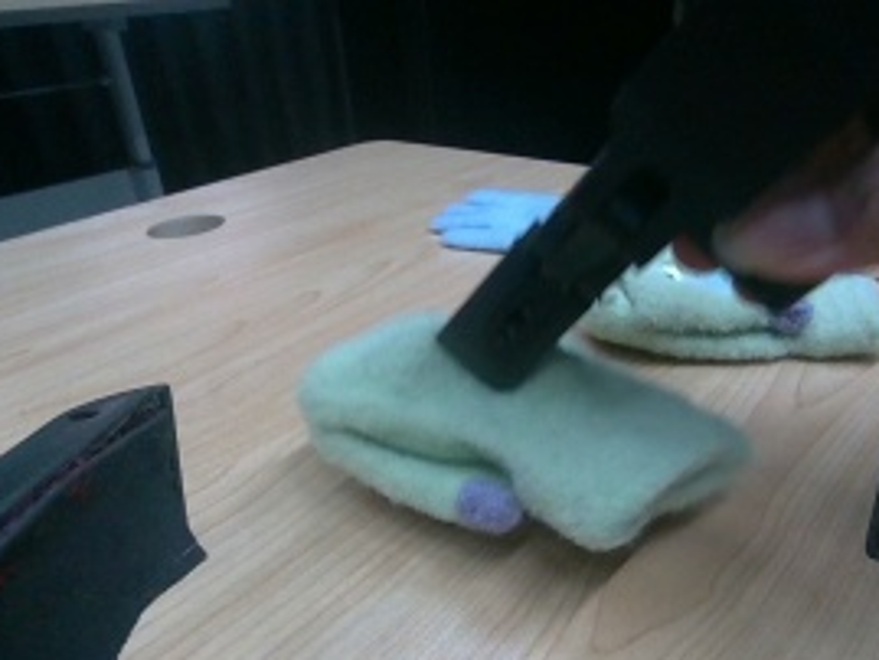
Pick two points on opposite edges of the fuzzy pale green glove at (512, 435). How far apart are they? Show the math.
Real size ≈ 11.3 cm
Edge pixels: (301, 384), (720, 486)
Size in the image = sqrt((720 - 301)^2 + (486 - 384)^2) = 431 px
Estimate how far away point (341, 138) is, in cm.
164.1
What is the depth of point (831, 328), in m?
0.261
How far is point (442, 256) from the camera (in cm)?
38.4
